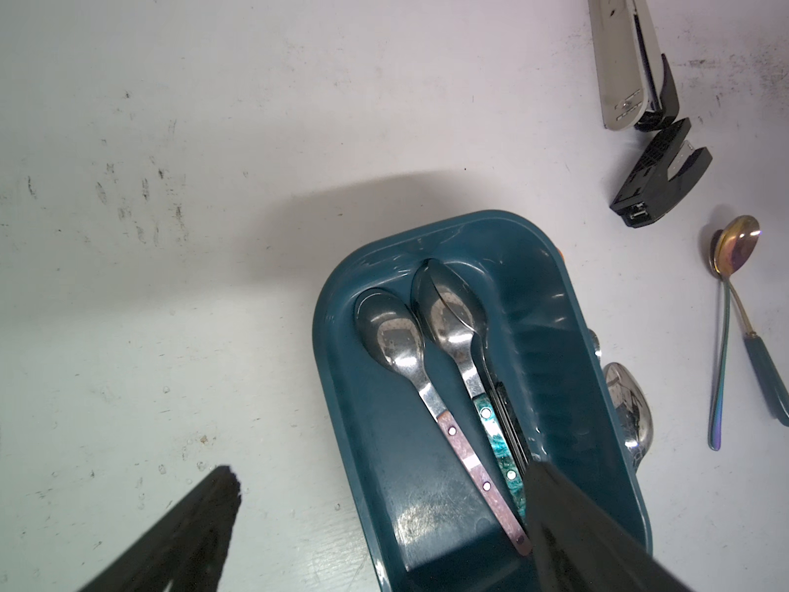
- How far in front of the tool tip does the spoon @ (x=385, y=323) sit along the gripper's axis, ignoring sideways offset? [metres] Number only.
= 0.136
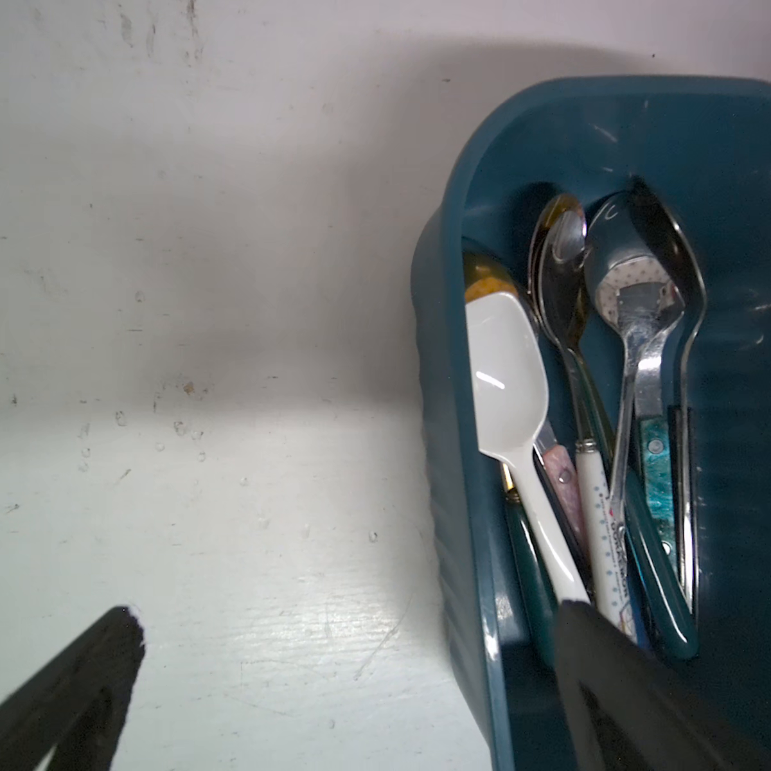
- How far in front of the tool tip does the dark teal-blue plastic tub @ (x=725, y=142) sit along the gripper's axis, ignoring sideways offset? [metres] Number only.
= 0.124
